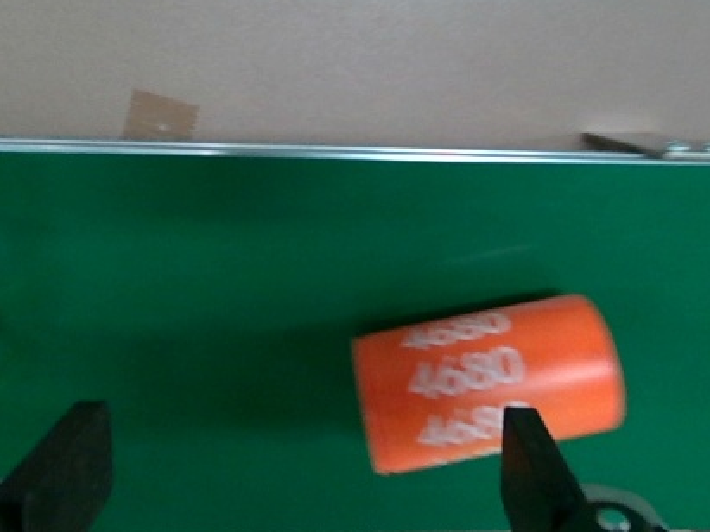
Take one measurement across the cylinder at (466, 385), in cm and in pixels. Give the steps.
Actual span ≈ 8.5 cm
Endpoints: (362, 407), (617, 355)
Span in pixels = √((617 − 362)² + (407 − 355)²) = 260 px
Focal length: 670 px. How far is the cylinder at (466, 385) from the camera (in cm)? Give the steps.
Depth = focal length × actual span / span in pixels = 670 × 8.5 / 260 = 21.9 cm
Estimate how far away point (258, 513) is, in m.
0.25
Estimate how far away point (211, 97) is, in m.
0.29
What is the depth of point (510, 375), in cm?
21.4
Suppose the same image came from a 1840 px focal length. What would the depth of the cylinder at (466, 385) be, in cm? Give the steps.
Depth = focal length × actual span / span in pixels = 1840 × 8.5 / 260 = 60.2 cm
